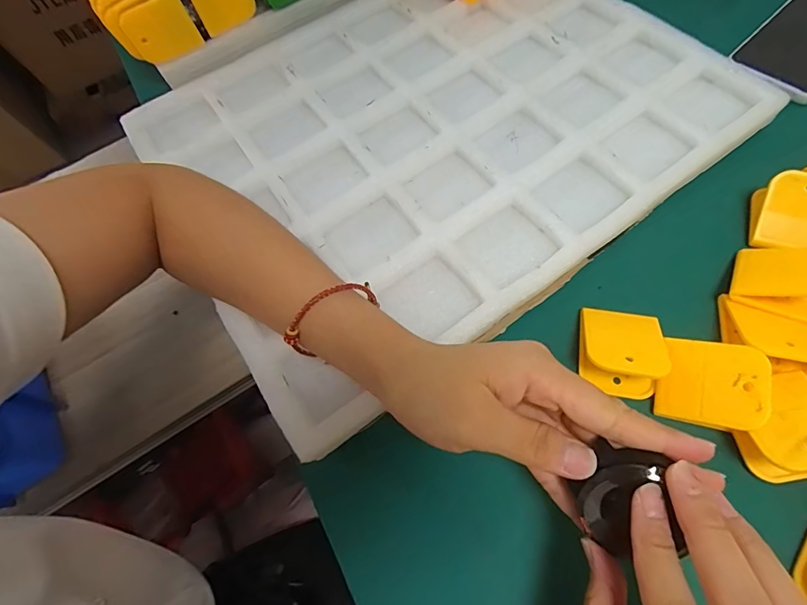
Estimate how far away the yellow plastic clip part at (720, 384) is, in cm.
24.3
